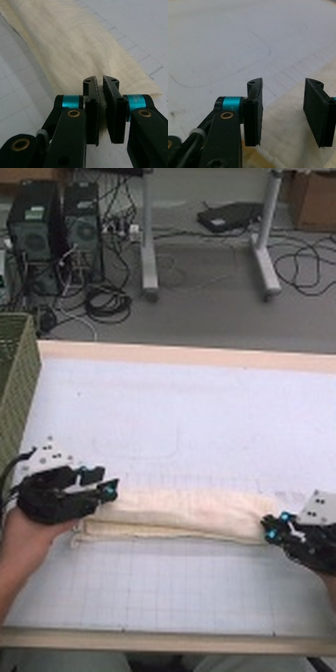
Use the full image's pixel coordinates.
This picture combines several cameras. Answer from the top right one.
(1) the depth at the surface at column 181, row 25?
Solution: approximately 25.8 cm
(2) the depth at the surface at column 324, row 21?
Solution: approximately 35.0 cm
(3) the depth at the surface at column 238, row 56?
Solution: approximately 22.4 cm
(4) the depth at the surface at column 185, row 51?
Solution: approximately 21.8 cm
(5) the depth at the surface at column 188, row 103?
Solution: approximately 16.5 cm
(6) the depth at the surface at column 325, row 141?
Solution: approximately 7.6 cm
